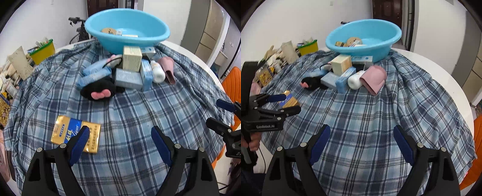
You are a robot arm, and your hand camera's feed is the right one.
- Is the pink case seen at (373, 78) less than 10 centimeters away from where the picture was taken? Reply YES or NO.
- NO.
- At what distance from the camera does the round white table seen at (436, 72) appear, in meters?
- Around 0.326 meters.
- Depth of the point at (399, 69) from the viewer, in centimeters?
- Around 27.0 centimeters.
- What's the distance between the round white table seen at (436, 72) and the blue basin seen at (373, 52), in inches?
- Around 13.3 inches.
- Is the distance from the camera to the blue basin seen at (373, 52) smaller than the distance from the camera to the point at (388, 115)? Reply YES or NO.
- NO.
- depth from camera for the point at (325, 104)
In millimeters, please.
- Around 238 millimeters.
